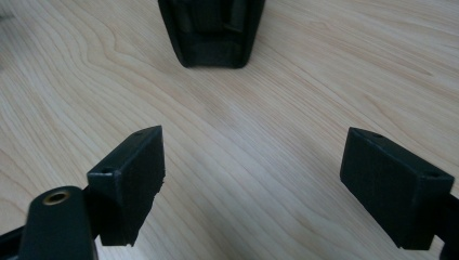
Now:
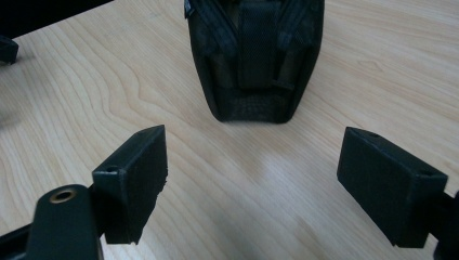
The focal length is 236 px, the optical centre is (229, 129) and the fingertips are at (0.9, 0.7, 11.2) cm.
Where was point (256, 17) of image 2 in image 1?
out of view
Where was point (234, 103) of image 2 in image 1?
[196, 49]
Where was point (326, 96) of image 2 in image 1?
[278, 49]
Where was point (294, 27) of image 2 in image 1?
out of view
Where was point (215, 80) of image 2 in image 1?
[178, 25]
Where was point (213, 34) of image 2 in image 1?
out of view
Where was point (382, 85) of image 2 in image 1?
[327, 40]
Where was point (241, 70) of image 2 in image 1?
[196, 12]
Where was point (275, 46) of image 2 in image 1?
out of view
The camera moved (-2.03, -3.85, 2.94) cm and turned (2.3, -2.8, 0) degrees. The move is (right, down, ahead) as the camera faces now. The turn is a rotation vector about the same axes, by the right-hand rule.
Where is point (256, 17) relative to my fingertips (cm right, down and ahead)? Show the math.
Same point in image 1: out of view, so can't triangulate
Estimated depth ~ 10.6 cm
Right of the camera = (x - centre x) * depth / focal length = (256 - 229) * 10.6 / 236 = 1.2 cm
Down from the camera = (y - centre y) * depth / focal length = (17 - 129) * 10.6 / 236 = -5.0 cm
From the fingertips = (right, down, depth) - fingertips = (1.2, -5.0, 10.6) - (0.9, 0.7, 11.2) = (0.3, -5.7, -0.6) cm
Would the fingertips close on that exact spot? no
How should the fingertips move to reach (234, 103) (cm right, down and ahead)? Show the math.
Same point in image 1: (196, 49)
Lens distortion: small
Corrected for the turn = (196, 49) rotated by (-2.3, 2.8, 0) degrees = (208, 60)
Shift in y = 60 - 103 = -43 px
Pixels from centre = 60 - 129 = -69 px
Depth = (focal length * move down - pixels from centre * move ahead) / shift = (236 * (-3.85) - (-69) * 2.94) / (-43) = (-908.6 - (-202.86)) / (-43) = -705.74 / (-43) = 16.4 cm
Right of the camera = (x - centre x) * depth / focal length = (234 - 229) * 16.4 / 236 = 0.3 cm
Down from the camera = (y - centre y) * depth / focal length = (103 - 129) * 16.4 / 236 = -1.8 cm
From the fingertips = (right, down, depth) - fingertips = (0.3, -1.8, 16.4) - (0.9, 0.7, 11.2) = (-0.6, -2.5, 5.2) cm
Would the fingertips close on that exact spot? no
